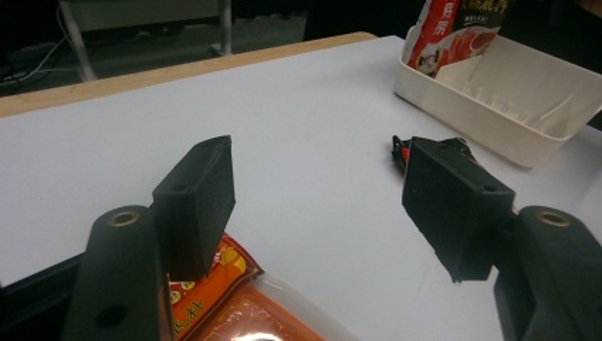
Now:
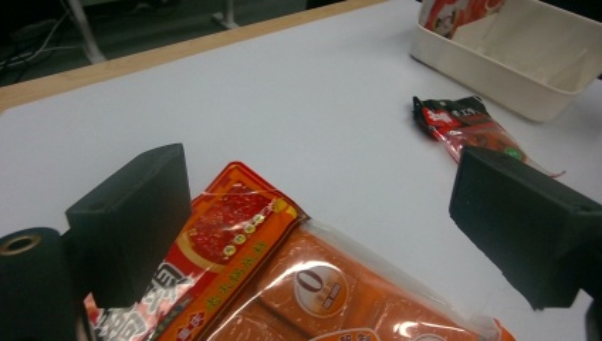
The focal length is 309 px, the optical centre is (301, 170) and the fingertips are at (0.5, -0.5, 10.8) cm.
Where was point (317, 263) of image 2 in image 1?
[258, 335]
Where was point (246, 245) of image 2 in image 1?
[180, 304]
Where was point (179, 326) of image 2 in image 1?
out of view
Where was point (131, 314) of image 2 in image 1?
out of view
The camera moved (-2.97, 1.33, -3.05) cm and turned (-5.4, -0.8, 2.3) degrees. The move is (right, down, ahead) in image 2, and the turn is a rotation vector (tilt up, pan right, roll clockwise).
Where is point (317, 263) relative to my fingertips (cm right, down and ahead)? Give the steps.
Match in image 1: (258, 335)
Lens distortion: small
Corrected for the turn = (258, 335) rotated by (5.4, 0.8, -2.3) degrees = (270, 300)
Shift in x = 270 - 317 = -47 px
Pixels from centre = 270 - 301 = -31 px
Depth = (focal length · move right - pixels from centre · move ahead) / shift = (309 · (-2.97) - (-31) · (-3.05)) / (-47) = (-917.73 - 94.55) / (-47) = -1012.28 / (-47) = 21.5 cm
Right of the camera = (x - centre x) · depth / focal length = (317 - 301) · 21.5 / 309 = 1.1 cm
Down from the camera = (y - centre y) · depth / focal length = (263 - 170) · 21.5 / 309 = 6.5 cm
Offset = (right, down, depth) - fingertips = (1.1, 6.5, 21.5) - (0.5, -0.5, 10.8) = (0.6, 7.0, 10.7) cm
Between the fingers? no
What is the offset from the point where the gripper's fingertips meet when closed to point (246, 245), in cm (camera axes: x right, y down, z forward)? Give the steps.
Match in image 1: (180, 304)
Lens distortion: small
Corrected for the turn = (180, 304) rotated by (5.4, 0.8, -2.3) degrees = (194, 274)
Shift in x = 194 - 246 = -52 px
Pixels from centre = 194 - 301 = -107 px
Depth = (focal length · move right - pixels from centre · move ahead) / shift = (309 · (-2.97) - (-107) · (-3.05)) / (-52) = (-917.73 - 326.35) / (-52) = -1244.08 / (-52) = 23.9 cm
Right of the camera = (x - centre x) · depth / focal length = (246 - 301) · 23.9 / 309 = -4.3 cm
Down from the camera = (y - centre y) · depth / focal length = (245 - 170) · 23.9 / 309 = 5.8 cm
Offset = (right, down, depth) - fingertips = (-4.3, 5.8, 23.9) - (0.5, -0.5, 10.8) = (-4.8, 6.3, 13.1) cm
Between the fingers? no
